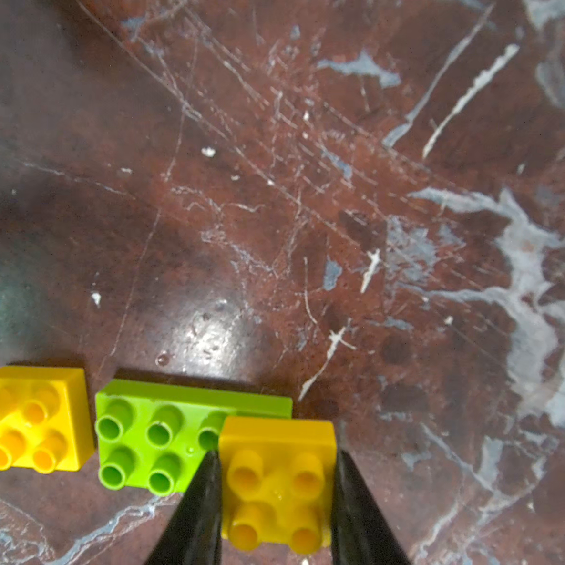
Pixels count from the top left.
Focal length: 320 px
Sweeping left in the camera image, does the gripper travel away from or toward the yellow square at 32,406?
Answer:
toward
Would pulling the lime-green brick at 159,425 toward the yellow square at 32,406 mean dragging it to the left in the image?
Answer:
yes
